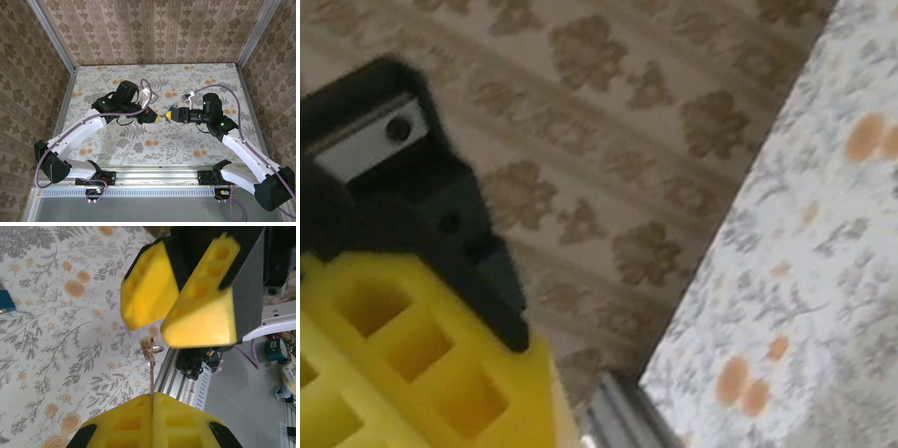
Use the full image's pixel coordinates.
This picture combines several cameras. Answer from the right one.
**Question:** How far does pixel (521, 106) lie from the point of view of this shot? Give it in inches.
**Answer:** 29 in

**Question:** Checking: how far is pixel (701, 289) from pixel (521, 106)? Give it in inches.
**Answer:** 9 in

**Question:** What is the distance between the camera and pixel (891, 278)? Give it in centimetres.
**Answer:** 48 cm

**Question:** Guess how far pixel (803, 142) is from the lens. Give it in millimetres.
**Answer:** 652 mm

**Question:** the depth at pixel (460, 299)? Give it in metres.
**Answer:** 0.14 m

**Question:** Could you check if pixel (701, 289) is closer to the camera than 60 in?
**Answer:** yes

